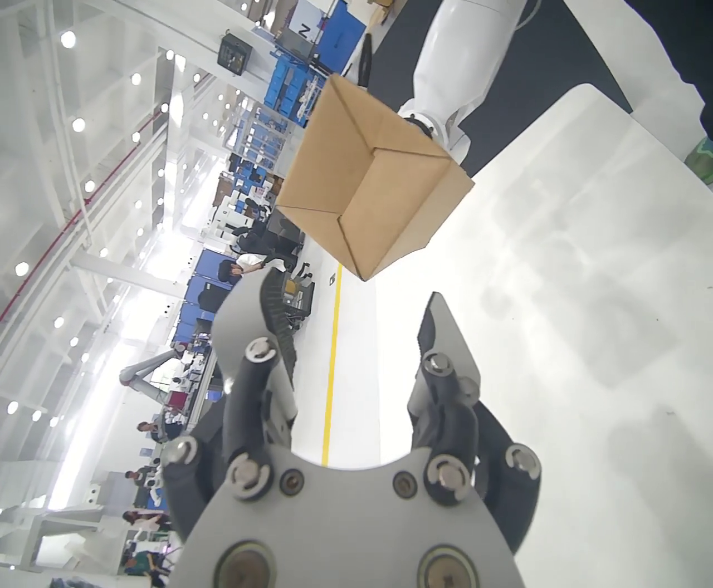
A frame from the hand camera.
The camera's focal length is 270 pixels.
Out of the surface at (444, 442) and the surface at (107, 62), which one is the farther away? the surface at (107, 62)
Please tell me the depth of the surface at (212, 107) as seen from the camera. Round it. 608cm
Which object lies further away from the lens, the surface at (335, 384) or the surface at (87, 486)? the surface at (87, 486)
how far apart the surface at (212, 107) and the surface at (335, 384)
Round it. 726cm
